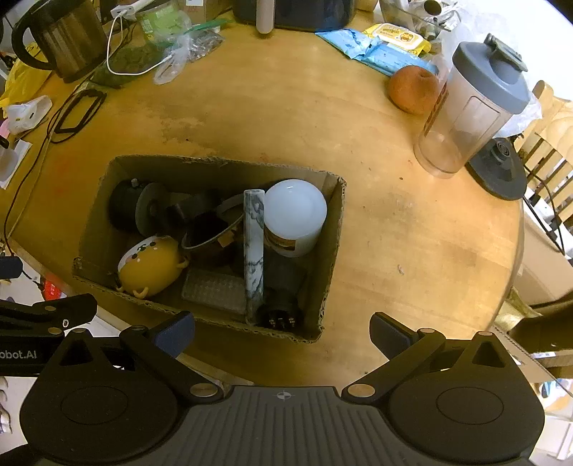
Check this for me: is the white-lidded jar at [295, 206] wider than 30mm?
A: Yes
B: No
A
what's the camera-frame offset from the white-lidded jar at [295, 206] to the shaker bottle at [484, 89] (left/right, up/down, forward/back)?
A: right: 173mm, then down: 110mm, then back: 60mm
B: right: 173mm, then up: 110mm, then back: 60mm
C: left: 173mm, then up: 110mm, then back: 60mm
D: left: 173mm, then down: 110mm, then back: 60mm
B
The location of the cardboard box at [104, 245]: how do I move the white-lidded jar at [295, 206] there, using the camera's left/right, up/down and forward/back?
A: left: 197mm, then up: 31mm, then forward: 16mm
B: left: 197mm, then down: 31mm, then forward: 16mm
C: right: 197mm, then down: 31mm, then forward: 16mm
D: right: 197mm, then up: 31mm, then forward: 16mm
B
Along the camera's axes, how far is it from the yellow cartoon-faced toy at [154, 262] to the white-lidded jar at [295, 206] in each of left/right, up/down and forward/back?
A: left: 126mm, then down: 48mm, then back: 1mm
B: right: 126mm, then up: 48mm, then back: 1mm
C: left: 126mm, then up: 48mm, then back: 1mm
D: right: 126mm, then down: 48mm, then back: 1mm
B
